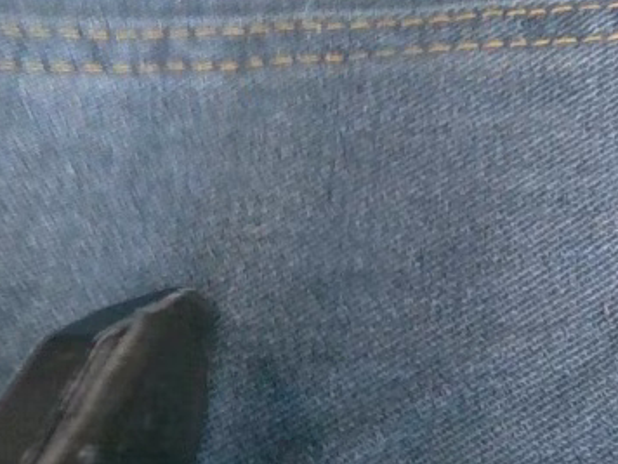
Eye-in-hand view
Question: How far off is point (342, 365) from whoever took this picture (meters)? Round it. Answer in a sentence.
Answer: From the viewpoint of this photo, point (342, 365) is 0.10 m away.

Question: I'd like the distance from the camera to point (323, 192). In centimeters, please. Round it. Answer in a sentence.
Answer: The distance from the camera to point (323, 192) is 10 cm.

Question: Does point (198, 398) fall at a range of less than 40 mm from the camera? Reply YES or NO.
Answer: NO

